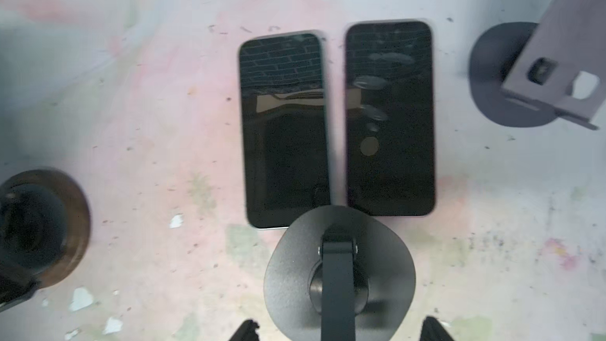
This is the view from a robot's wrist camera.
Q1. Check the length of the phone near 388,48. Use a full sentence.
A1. In the real world, the longest dimension of the phone near 388,48 is about 146 millimeters.

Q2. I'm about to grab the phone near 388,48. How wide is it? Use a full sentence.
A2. A gripper closing on the phone near 388,48 needs an opening of about 69 millimeters.

